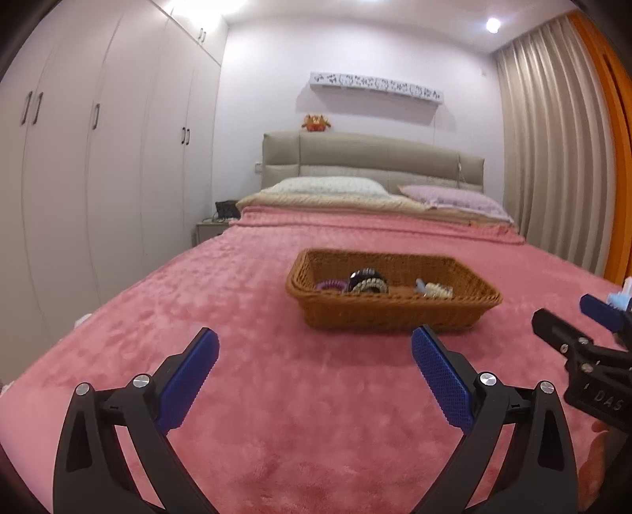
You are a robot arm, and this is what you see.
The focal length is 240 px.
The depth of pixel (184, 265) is 496 mm.
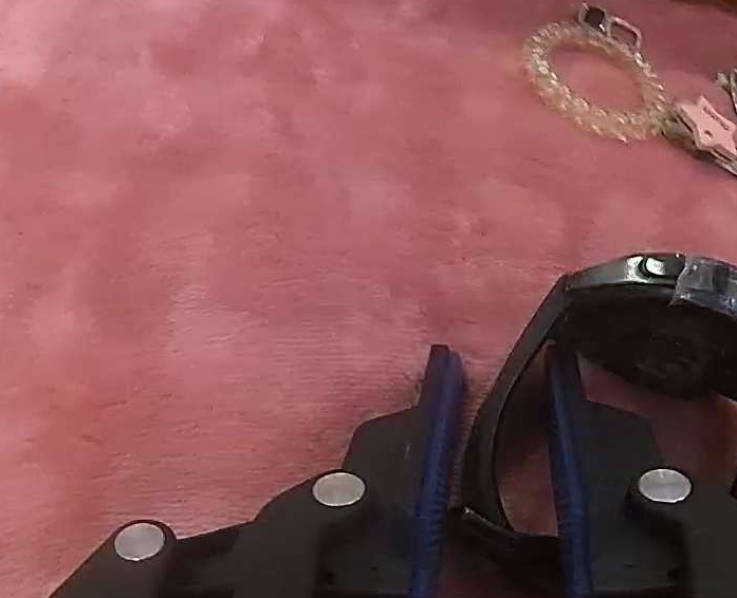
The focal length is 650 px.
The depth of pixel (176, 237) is 136 mm.
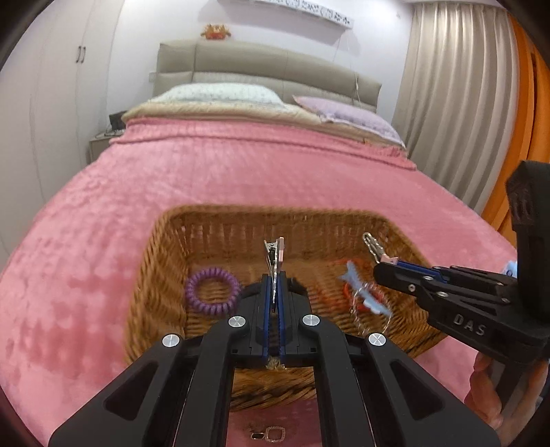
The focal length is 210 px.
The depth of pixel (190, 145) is 617 mm.
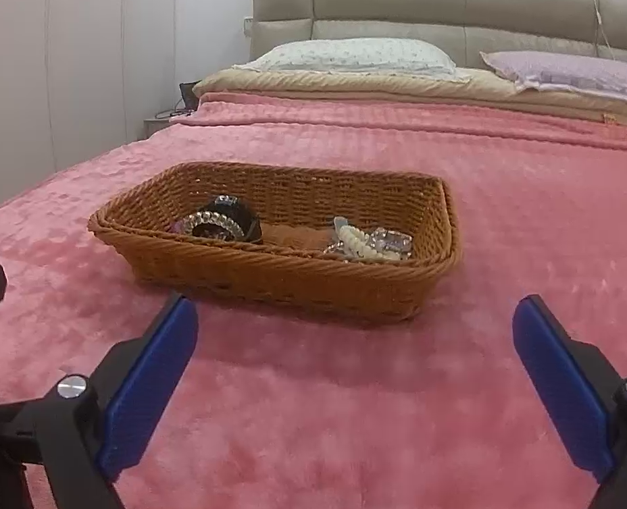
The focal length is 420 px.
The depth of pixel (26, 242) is 391 mm.
